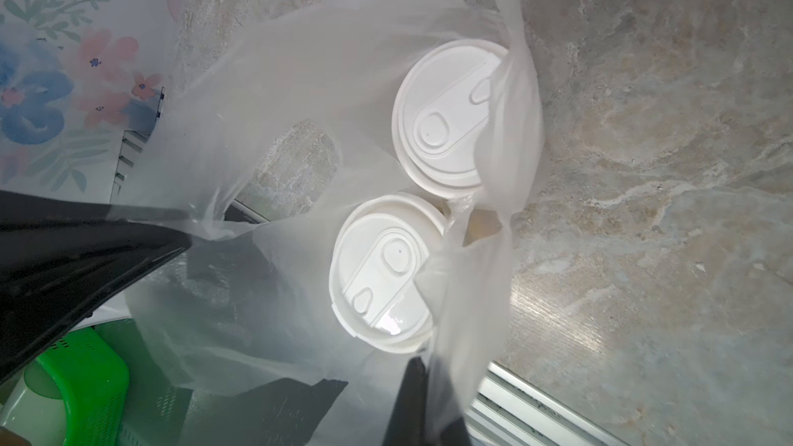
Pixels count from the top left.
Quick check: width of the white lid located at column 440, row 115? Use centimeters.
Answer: 5.5 cm
